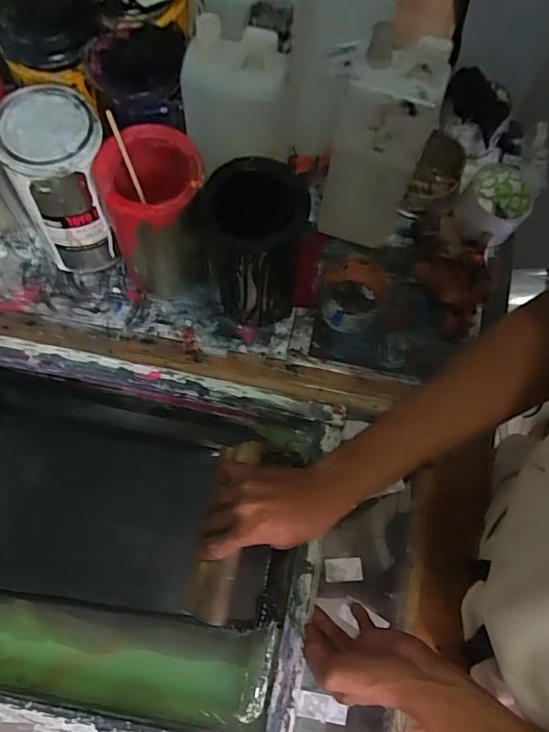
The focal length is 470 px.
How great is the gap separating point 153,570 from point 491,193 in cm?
65.1

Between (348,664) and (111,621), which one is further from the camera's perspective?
(111,621)

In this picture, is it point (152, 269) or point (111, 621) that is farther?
point (152, 269)

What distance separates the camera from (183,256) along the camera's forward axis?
0.614 meters

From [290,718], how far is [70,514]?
321mm

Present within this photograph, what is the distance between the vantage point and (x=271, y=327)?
2.041ft

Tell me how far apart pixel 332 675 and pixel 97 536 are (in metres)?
0.300

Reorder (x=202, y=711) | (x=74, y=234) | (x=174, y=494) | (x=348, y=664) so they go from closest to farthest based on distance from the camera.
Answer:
(x=348, y=664) → (x=202, y=711) → (x=174, y=494) → (x=74, y=234)

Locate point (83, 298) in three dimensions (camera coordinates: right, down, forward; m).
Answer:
(-0.240, -0.068, 0.623)

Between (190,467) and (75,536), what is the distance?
150 mm

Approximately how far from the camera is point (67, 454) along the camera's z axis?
20.81 inches

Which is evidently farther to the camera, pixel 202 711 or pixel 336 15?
pixel 336 15

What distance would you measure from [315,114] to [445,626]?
0.636m

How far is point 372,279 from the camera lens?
64.8 cm

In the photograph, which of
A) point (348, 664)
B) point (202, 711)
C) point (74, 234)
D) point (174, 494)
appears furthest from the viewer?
point (74, 234)

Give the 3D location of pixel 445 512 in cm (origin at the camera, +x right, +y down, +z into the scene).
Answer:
(19.6, 17.6, 52.7)

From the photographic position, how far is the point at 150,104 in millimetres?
567

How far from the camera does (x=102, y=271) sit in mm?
640

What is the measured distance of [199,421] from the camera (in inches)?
22.05

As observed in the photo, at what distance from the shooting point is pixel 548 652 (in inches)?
10.86

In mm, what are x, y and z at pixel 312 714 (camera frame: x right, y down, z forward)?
(40, 369, 422)

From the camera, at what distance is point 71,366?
54.1 centimetres

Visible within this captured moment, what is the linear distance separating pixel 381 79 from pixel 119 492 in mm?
483
